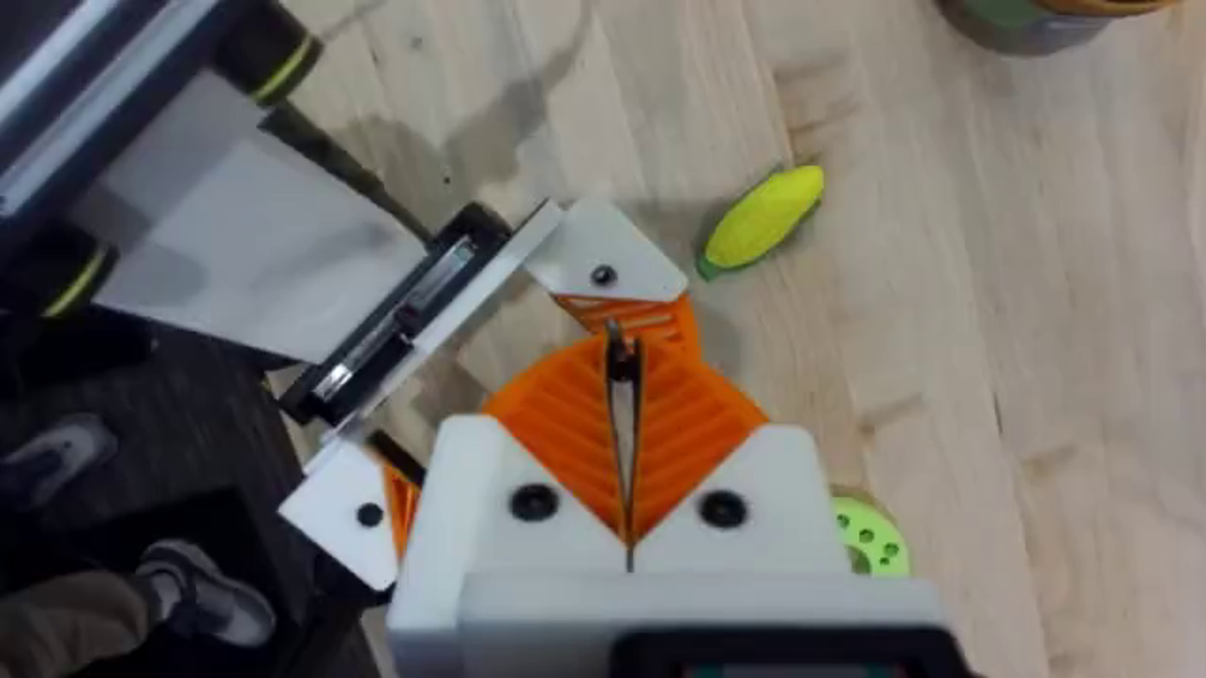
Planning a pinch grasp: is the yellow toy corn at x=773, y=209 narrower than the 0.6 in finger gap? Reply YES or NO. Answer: NO
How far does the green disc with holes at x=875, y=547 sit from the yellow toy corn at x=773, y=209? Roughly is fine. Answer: around 9 in
